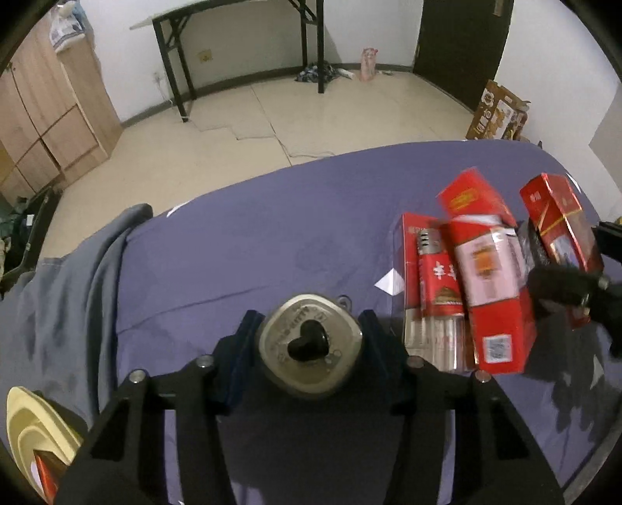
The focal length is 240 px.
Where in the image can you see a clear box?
(412,280)

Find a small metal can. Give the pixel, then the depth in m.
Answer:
[311,346], 0.094 m

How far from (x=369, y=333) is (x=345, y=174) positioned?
137mm

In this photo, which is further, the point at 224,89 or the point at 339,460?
the point at 224,89

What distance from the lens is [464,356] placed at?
0.087 metres

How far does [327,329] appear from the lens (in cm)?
10.1

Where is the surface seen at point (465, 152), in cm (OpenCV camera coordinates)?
(18.3, -11.9, 21.1)

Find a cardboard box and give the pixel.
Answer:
(500,115)

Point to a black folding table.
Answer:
(320, 48)

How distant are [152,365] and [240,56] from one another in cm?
194.5

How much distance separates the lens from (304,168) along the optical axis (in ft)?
0.626

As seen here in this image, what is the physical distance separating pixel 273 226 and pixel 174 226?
7.9cm

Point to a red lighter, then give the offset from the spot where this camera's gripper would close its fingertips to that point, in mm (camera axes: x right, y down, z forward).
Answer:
(435,272), offset (66, -27, -22)

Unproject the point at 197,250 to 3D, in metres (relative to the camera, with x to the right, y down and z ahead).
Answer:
(-0.076, -0.004, 0.156)

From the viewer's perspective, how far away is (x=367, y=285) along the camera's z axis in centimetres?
14.3

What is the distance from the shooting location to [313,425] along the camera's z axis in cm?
10.6

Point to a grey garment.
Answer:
(66,311)

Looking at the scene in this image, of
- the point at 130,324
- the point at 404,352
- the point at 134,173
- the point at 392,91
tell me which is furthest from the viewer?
the point at 392,91

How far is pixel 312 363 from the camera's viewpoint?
96 mm

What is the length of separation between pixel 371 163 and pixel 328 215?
7.2 centimetres

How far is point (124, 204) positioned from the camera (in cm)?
86.3

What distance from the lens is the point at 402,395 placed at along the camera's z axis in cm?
6.2

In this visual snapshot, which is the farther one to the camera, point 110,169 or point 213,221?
point 110,169
